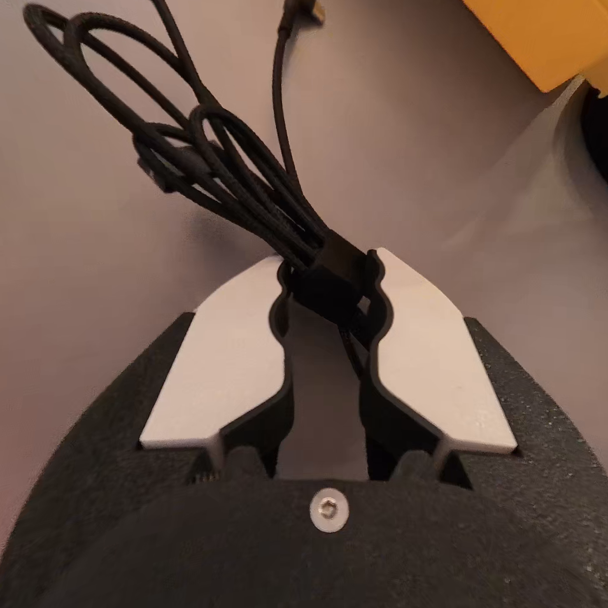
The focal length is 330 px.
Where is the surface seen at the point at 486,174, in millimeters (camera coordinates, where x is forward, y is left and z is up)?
(177, -106, 76)

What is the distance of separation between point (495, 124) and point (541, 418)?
0.600ft

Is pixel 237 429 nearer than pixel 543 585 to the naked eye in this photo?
No

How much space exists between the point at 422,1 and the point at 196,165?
7.04 inches

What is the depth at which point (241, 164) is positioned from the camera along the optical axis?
0.377 ft

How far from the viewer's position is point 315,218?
0.126 meters

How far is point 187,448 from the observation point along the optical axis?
0.066 m

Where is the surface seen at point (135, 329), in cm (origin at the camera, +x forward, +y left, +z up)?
(15.5, 7.3, -1.0)

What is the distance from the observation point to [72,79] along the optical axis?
14.9cm

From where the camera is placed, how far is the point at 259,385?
0.247ft

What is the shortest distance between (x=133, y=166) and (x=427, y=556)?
172mm

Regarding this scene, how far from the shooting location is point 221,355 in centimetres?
8.3

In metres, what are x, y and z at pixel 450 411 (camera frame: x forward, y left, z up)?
(0.068, -0.030, -0.022)

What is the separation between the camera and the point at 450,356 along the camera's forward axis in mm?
79

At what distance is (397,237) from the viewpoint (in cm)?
17.1

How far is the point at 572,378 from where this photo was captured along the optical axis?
0.608 ft

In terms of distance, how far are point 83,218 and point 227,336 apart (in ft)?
0.356
